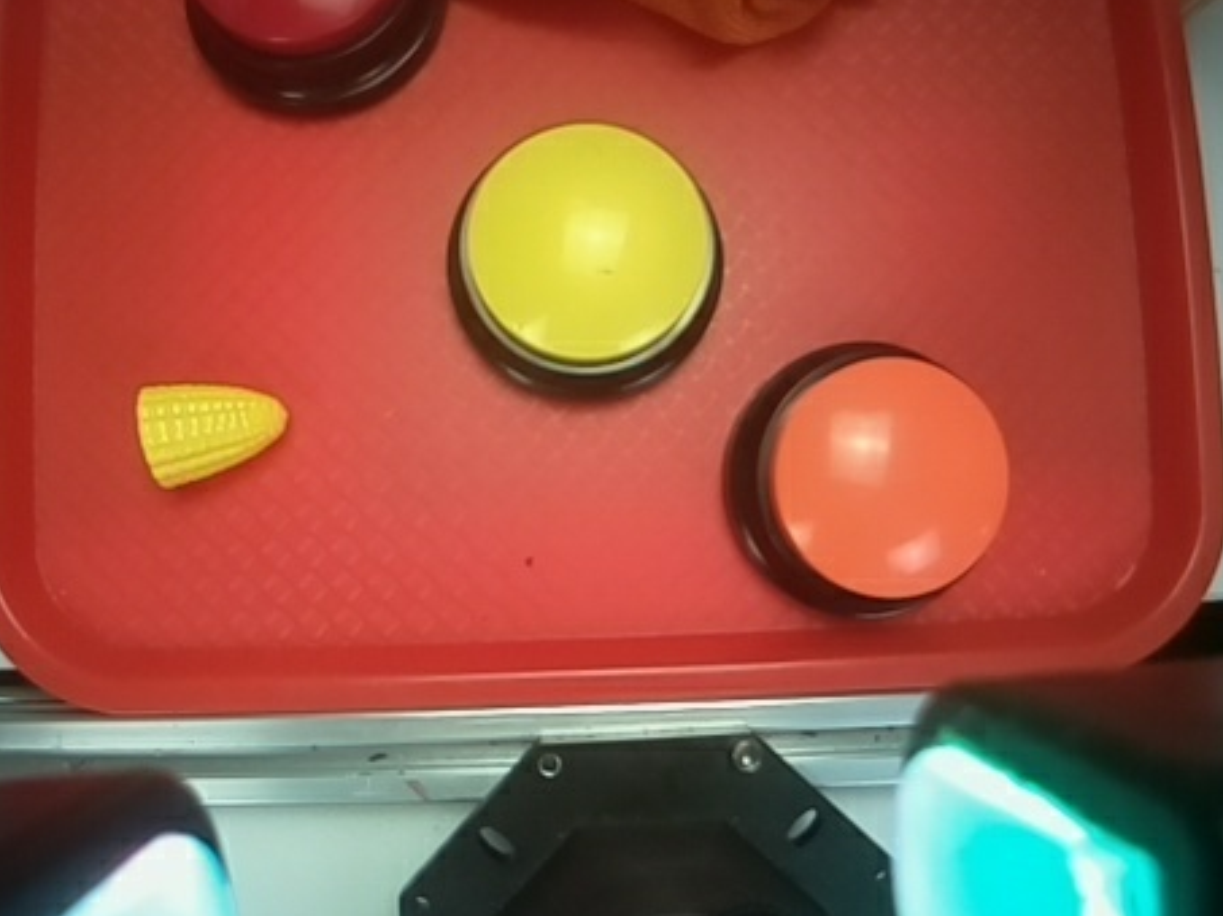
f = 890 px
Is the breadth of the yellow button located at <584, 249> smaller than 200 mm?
yes

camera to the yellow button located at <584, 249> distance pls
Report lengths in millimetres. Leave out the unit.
257

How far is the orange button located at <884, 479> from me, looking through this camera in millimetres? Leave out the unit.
258

